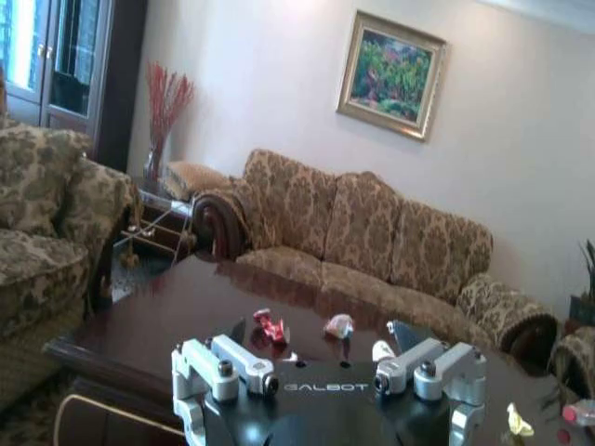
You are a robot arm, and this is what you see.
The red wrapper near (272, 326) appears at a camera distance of 0.90 m.
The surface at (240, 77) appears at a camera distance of 2.71 m.
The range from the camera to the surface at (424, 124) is 2.64 m.
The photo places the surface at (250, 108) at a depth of 2.73 m.
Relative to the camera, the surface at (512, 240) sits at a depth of 2.68 m.
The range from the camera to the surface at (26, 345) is 1.05 m.
